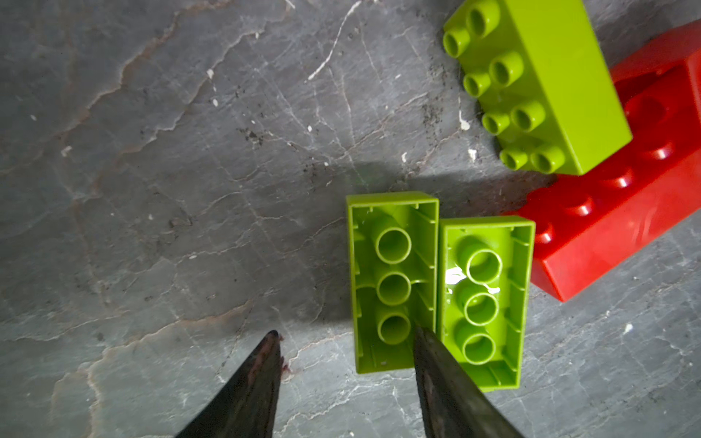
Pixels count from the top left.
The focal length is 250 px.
[request] Would the gripper have to move left or right to meet the long red lego at (602, 213)? Answer in JSON.
[reply] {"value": "right"}
[request] How far left or right of the fingertips is the green brick at (485, 250)? [centimeters] Answer in JSON. Count right as positive.
[reply] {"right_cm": 4.9}
[request] Sideways move to line up with the green lego at (524, 47), please. [centimeters] Answer in JSON. Use signs: + is right.
[reply] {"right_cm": 5.1}
[request] How far does the hand have to reach forward to get level with the long red lego at (602, 213)? [centimeters] Answer in JSON.
[reply] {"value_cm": 1.3}
[request] From the tips of the fingers, how far forward along the approach axis is the green brick at (485, 250)? [centimeters] Answer in JSON.
[reply] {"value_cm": 1.1}
